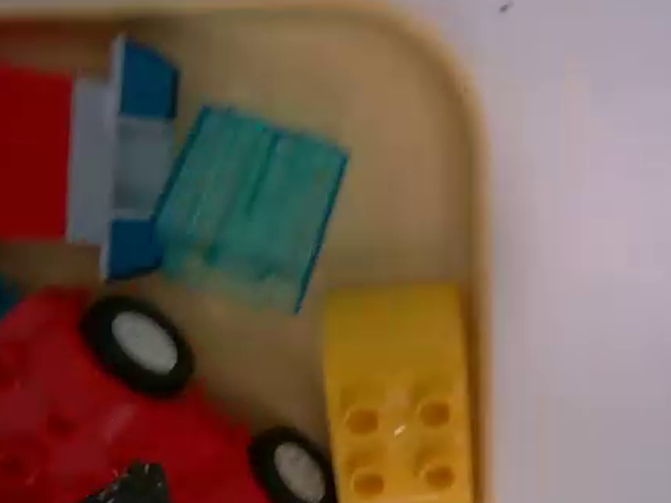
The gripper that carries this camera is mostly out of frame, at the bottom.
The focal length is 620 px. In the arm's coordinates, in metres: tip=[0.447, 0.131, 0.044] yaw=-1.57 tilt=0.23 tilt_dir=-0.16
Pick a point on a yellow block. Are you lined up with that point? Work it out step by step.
Yellow block: pixel (399, 401)
Spot straight below the gripper: (421, 380)
Offset right in the picture ≈ -0.005 m
Offset up in the picture ≈ -0.005 m
Picture right, in the arm's axes = (cos(yaw), sin(yaw)) = (cos(-1.57), sin(-1.57)) = (0.001, -1.000)
Picture up, in the arm's axes = (-sin(yaw), cos(yaw)) = (1.000, 0.001)
Move = offset right × picture right + offset up × picture up = -0.005 × (0.001, -1.000) + (-0.005) × (1.000, 0.001) = (-0.005, 0.005) m
Goal = tip + move = (0.447, 0.131) + (-0.005, 0.005) = (0.442, 0.136) m
Distance to move = √((-0.005)² + 0.005²) = 0.007 m
Lined up (within 0.02 m)? 0.007 < 0.02, so yes
